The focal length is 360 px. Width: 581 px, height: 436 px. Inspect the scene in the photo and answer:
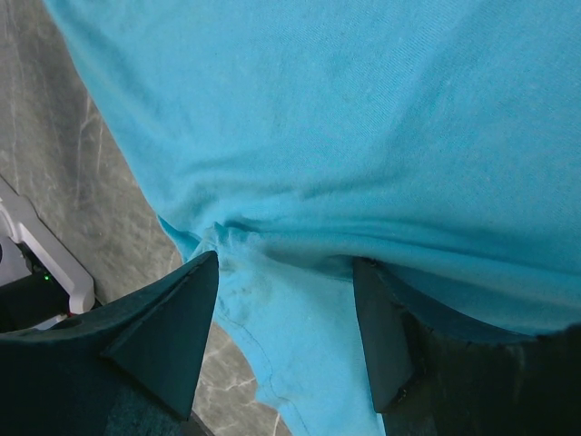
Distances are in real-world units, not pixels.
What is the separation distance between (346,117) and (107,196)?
23.9 cm

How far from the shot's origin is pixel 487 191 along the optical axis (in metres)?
0.110

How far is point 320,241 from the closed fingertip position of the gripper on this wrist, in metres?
0.017

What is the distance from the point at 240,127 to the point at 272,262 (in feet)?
0.218

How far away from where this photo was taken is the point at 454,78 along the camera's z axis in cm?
10.6

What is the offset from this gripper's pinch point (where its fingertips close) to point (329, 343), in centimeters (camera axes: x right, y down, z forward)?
(2.1, 4.4, 2.6)

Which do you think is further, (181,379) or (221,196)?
(221,196)

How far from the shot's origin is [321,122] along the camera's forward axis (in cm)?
13.9

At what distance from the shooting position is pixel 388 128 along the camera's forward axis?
4.81 inches

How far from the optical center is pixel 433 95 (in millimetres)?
111

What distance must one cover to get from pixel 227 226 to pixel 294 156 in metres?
0.062

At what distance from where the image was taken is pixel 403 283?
107mm

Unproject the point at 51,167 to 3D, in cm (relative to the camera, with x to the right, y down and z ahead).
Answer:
(-25.0, -4.9, 35.8)

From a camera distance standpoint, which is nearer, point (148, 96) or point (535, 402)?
point (535, 402)

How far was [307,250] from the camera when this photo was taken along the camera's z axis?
158 mm

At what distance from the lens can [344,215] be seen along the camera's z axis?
0.146 metres

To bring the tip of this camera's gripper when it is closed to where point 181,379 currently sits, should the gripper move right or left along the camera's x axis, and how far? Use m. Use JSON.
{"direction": "left", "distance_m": 0.029}

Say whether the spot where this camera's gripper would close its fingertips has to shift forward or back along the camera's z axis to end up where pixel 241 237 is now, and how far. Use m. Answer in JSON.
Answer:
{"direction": "forward", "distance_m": 0.031}

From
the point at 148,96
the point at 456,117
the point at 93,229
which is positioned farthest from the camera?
the point at 93,229

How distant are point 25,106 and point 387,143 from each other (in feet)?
1.243

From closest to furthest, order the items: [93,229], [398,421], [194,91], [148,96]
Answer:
1. [398,421]
2. [194,91]
3. [148,96]
4. [93,229]

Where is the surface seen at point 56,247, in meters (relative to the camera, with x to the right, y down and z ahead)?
(-0.283, 0.037, 0.414)

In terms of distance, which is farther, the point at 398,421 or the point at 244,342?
the point at 244,342

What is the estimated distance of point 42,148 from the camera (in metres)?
0.355

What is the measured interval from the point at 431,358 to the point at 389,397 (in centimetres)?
3.5

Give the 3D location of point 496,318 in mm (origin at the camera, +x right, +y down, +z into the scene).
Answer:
(67, 35, 120)

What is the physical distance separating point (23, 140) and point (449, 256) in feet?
1.474
